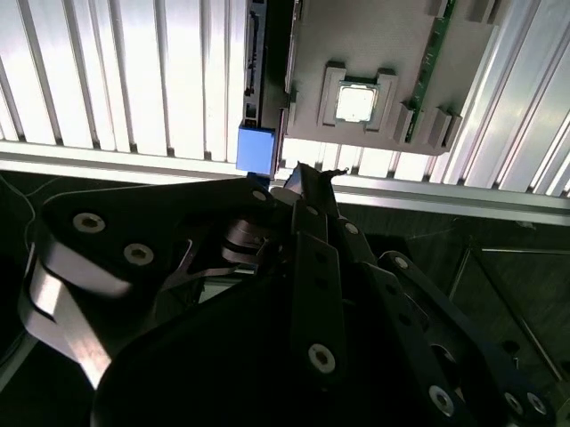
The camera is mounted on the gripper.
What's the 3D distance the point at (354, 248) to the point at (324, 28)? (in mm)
About 251 mm.
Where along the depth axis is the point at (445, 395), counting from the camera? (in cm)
Roughly 6.7 cm.
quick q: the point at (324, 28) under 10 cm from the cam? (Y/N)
N
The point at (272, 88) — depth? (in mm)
I'd say 187 mm.
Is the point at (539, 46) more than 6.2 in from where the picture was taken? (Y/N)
Y
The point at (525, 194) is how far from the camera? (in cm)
The camera is 39.0 cm from the point at (525, 194).
